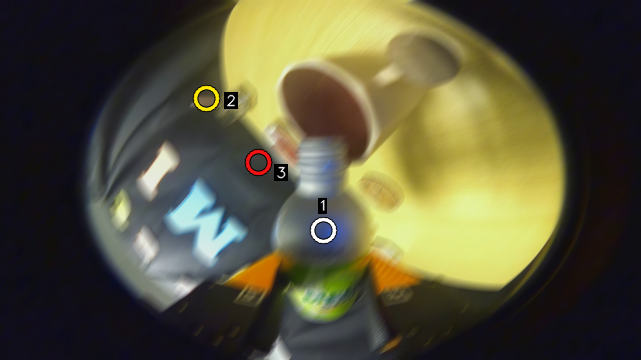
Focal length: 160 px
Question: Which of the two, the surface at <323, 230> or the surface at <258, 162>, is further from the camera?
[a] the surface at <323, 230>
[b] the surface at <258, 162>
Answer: [b] the surface at <258, 162>

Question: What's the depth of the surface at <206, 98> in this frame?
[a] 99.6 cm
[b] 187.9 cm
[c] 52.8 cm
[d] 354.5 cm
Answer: [c] 52.8 cm

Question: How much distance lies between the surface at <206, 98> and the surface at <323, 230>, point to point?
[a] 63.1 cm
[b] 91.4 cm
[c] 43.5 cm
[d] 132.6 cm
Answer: [b] 91.4 cm

